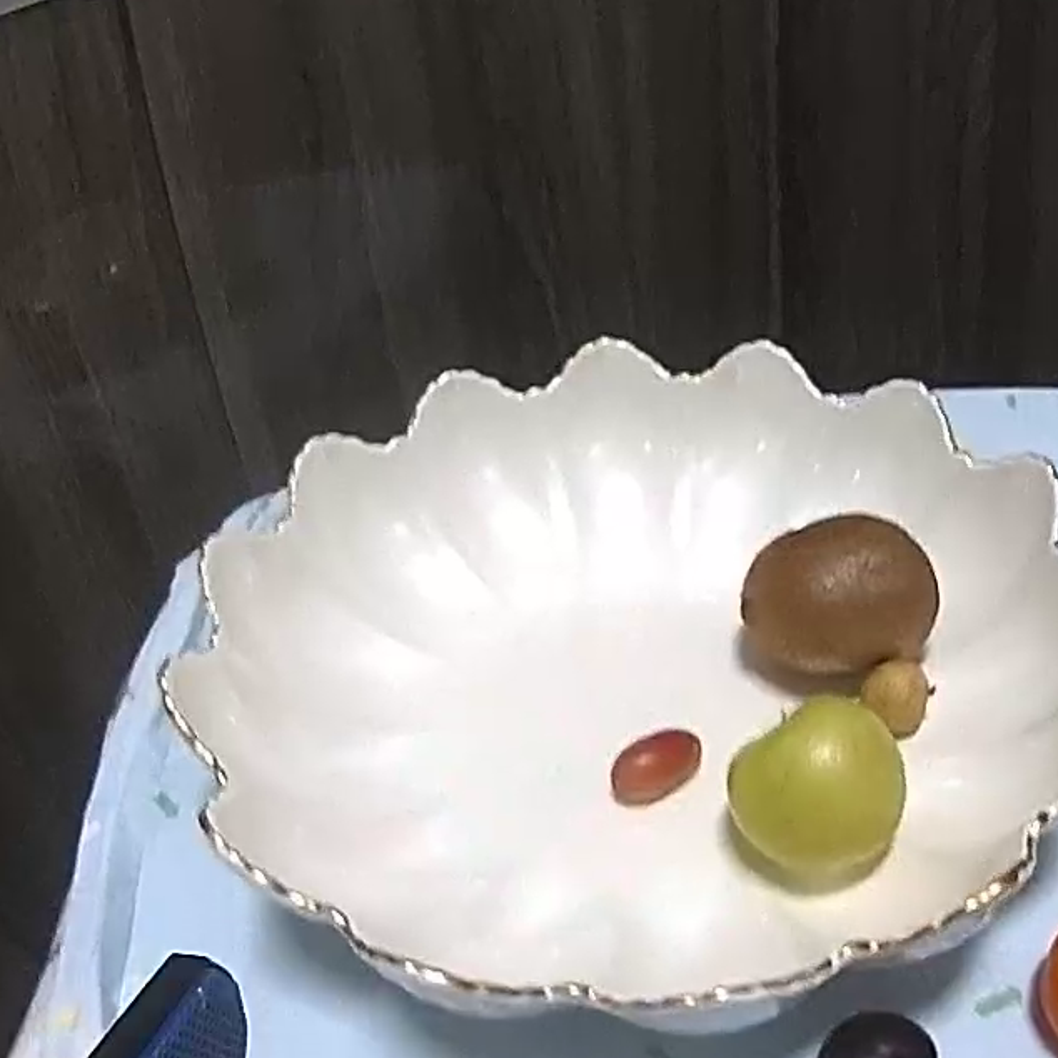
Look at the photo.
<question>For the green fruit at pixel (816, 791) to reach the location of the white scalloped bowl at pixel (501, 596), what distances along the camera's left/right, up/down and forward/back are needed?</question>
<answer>3.9 inches to the left, then 2.3 inches up, then 4.6 inches forward</answer>
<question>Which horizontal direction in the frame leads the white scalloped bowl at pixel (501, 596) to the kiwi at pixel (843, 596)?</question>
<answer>right</answer>
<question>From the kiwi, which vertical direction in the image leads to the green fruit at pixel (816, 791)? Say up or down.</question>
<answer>down</answer>
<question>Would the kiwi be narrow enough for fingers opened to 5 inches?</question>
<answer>yep</answer>
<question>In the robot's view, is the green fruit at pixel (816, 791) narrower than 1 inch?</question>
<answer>nope</answer>
